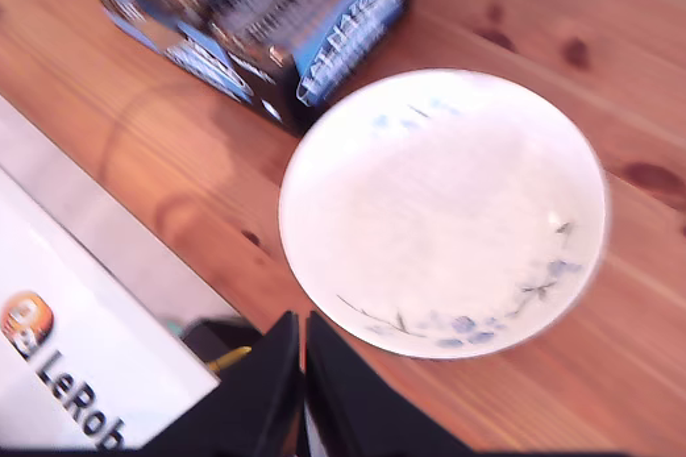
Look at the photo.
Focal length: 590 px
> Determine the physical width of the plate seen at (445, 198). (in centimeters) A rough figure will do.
Around 19 cm, I'd say.
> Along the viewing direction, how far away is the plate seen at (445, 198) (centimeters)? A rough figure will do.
It's roughly 40 cm from the lens.
